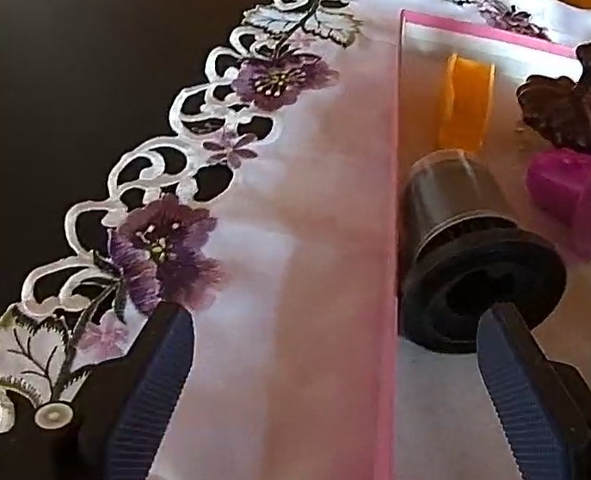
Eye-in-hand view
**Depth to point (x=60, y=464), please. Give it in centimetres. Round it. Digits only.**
7

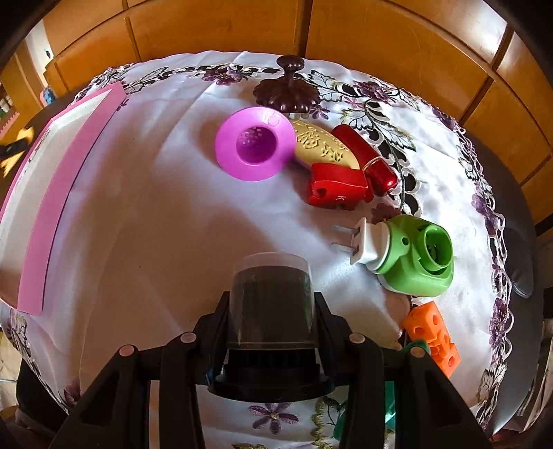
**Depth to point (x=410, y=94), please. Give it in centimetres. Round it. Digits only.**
24

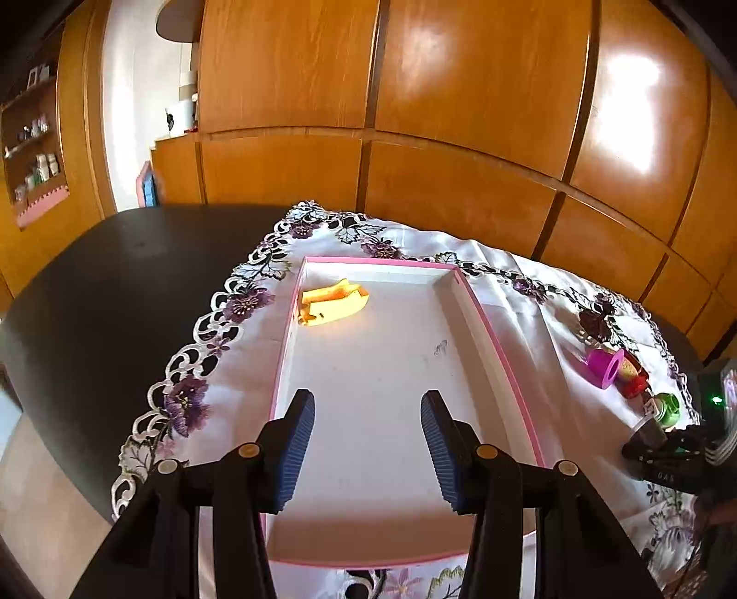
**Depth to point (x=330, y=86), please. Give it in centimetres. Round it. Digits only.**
37

